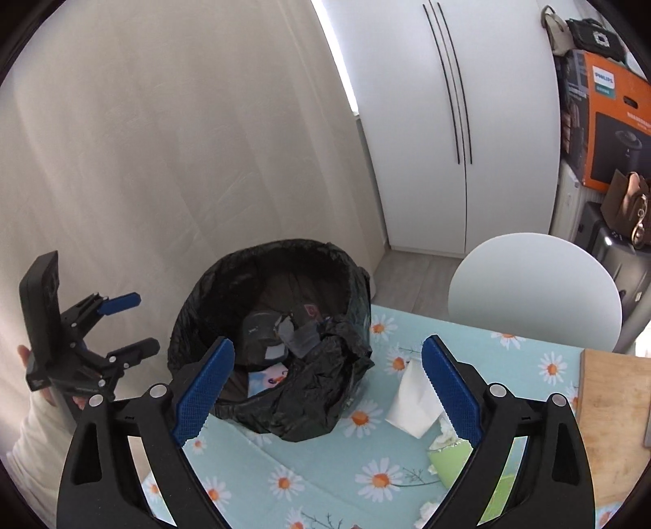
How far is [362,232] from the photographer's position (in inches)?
49.12

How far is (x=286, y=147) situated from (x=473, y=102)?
2.697 feet

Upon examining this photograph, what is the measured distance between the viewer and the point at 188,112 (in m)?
0.430

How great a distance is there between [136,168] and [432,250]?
59.38 inches

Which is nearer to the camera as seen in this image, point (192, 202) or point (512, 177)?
point (192, 202)

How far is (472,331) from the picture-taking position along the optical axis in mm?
336

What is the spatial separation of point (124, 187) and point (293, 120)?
1.866 feet

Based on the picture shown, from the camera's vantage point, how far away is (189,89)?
1.344ft

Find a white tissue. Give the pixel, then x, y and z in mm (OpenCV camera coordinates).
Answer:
[411, 401], at (103, 155, 257)

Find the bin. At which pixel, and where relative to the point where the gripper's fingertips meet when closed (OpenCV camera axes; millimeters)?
(228,285), offset (-147, -14, 231)

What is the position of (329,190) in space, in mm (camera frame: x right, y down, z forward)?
(19, -313, 945)

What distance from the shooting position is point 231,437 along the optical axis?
32.3 cm

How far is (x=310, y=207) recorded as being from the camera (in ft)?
2.865

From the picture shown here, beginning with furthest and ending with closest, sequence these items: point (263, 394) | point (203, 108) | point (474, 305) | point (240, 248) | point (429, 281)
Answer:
point (429, 281), point (240, 248), point (203, 108), point (474, 305), point (263, 394)

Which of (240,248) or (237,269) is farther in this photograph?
(240,248)

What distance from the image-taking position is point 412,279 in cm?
140.4

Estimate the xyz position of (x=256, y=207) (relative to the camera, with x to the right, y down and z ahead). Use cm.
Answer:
(-19.4, -17.9, 67.6)

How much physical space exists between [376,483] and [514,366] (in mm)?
250

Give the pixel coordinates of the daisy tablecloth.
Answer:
[326, 480]

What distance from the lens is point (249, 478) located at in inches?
10.37
